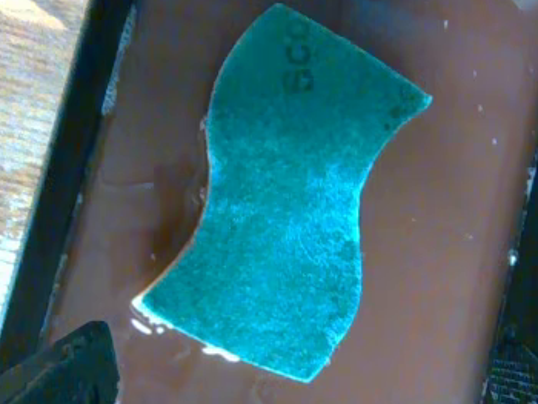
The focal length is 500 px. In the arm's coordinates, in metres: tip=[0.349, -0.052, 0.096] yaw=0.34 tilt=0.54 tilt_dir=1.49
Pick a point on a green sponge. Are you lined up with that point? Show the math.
Green sponge: pixel (255, 291)
Going straight down, the gripper lands at: (248, 280)
Error right in the picture ≈ 0.003 m
Error up in the picture ≈ -0.004 m
Picture right, in the arm's axes = (cos(yaw), sin(yaw)) = (cos(0.34), sin(0.34)) = (0.943, 0.333)
Picture up, in the arm's axes = (-sin(yaw), cos(yaw)) = (-0.333, 0.943)
Move = error right × picture right + error up × picture up = 0.003 × (0.943, 0.333) + (-0.004) × (-0.333, 0.943) = (0.004, -0.003) m
New position = tip + move = (0.349, -0.052) + (0.004, -0.003) = (0.353, -0.055) m
Length of the move = √(0.004² + (-0.003)²) = 0.005 m
Lined up (within 0.02 m)? 0.005 < 0.02, so yes
